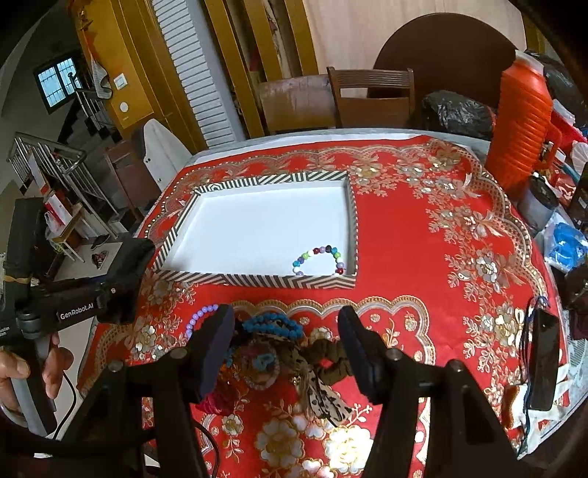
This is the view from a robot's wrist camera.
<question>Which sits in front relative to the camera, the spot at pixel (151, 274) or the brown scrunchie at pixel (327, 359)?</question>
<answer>the brown scrunchie at pixel (327, 359)</answer>
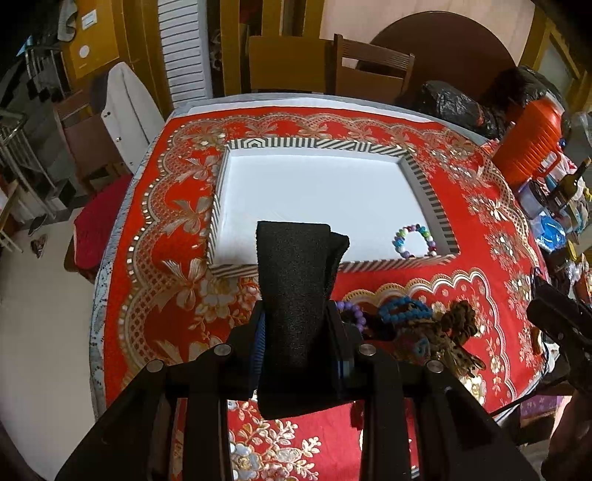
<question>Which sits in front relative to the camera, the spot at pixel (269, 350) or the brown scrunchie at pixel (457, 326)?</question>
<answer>the spot at pixel (269, 350)</answer>
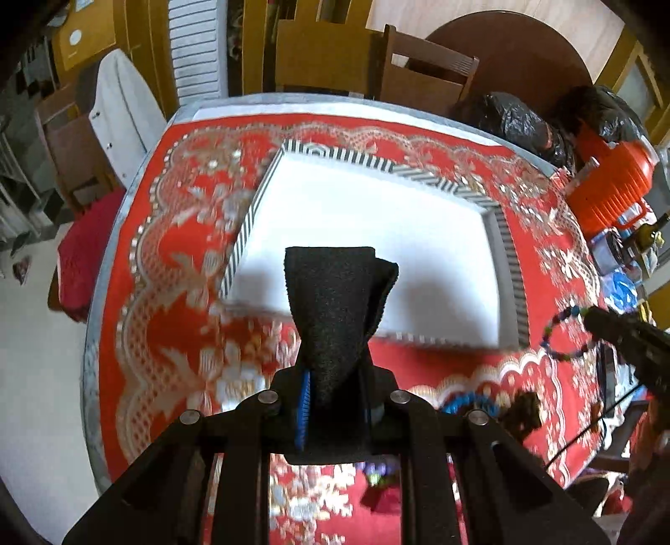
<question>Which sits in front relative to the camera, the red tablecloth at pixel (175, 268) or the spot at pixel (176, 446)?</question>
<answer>the spot at pixel (176, 446)</answer>
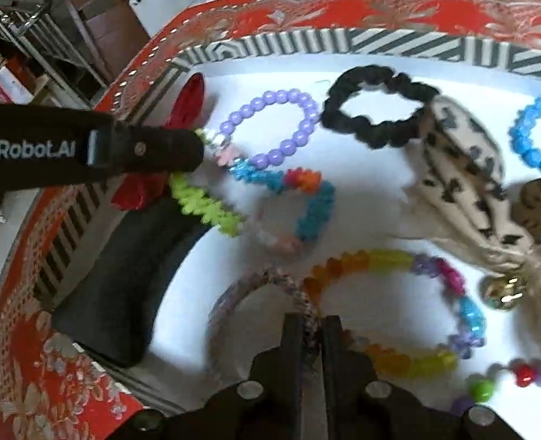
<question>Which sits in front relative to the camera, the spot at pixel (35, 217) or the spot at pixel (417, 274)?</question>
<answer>the spot at pixel (417, 274)</answer>
